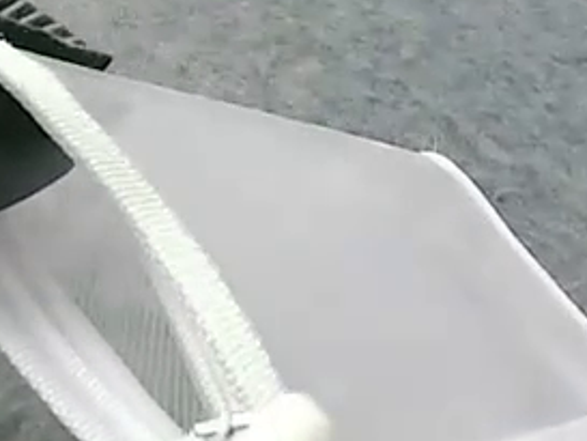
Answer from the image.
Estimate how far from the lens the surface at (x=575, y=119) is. 434 millimetres
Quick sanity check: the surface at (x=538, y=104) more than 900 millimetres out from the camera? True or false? false
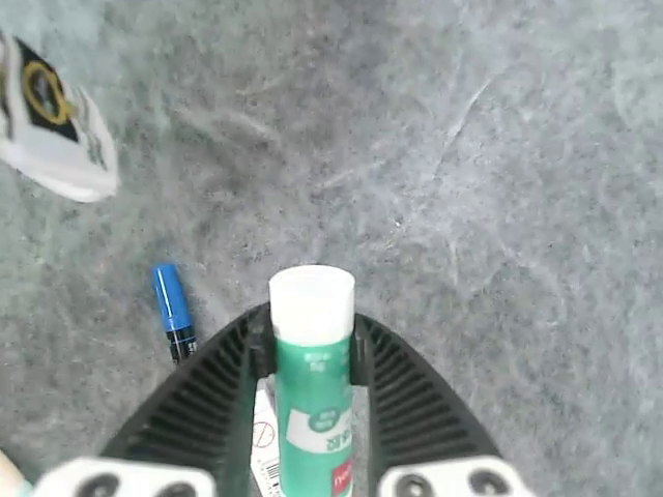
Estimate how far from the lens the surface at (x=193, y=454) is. 81 millimetres
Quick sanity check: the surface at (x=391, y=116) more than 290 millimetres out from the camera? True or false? false
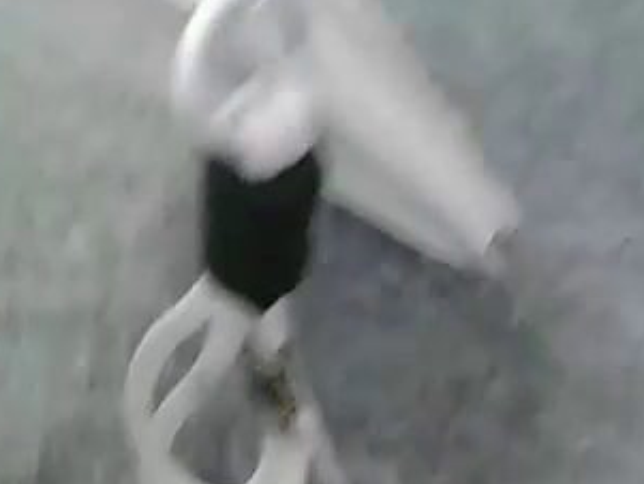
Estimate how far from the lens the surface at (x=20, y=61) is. 328 millimetres
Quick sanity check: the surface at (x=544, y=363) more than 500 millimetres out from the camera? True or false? false
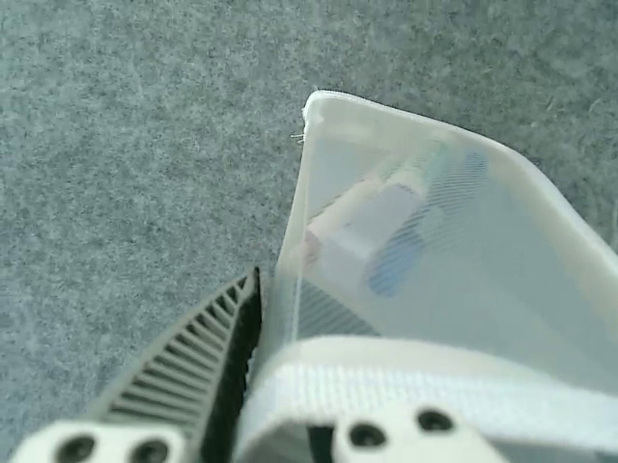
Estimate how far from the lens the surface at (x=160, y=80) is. 231 millimetres
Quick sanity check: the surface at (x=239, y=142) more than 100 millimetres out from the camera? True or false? true
